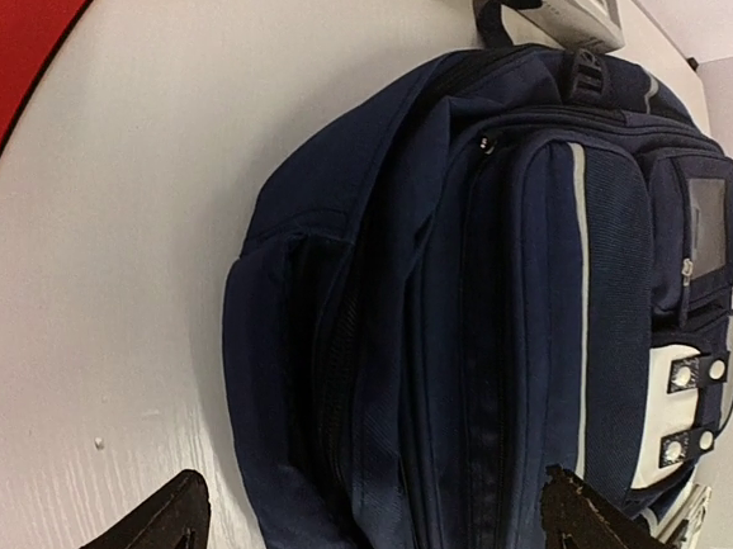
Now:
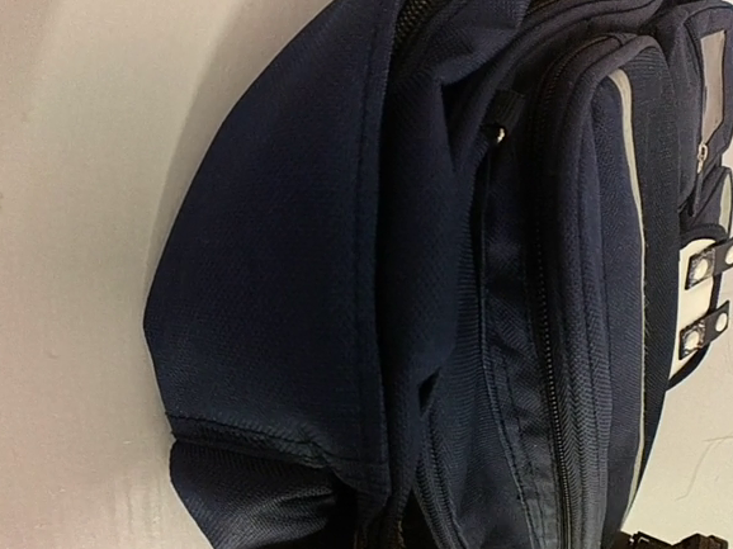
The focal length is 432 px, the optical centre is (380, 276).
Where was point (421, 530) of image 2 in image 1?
on the gripper
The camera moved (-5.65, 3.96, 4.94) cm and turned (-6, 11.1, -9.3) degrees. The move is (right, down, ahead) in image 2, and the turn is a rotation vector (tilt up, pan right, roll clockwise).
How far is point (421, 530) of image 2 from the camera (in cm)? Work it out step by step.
In image 1: it moves with the camera, so can't triangulate
Estimated depth ≈ 6.9 cm
